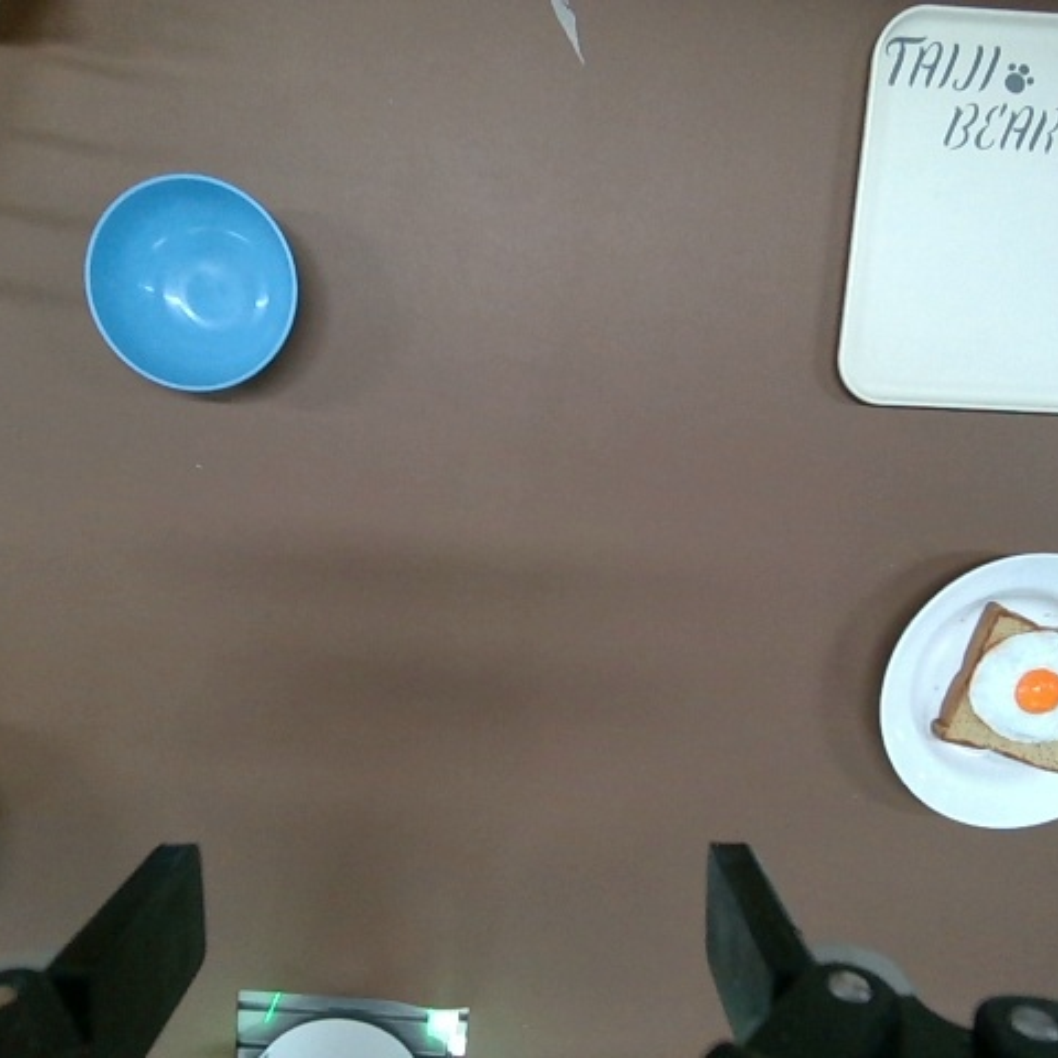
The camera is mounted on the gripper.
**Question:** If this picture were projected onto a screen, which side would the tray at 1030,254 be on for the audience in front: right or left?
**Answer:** right

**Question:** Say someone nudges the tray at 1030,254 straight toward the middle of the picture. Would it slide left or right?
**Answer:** left

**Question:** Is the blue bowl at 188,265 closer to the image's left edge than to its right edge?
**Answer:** yes

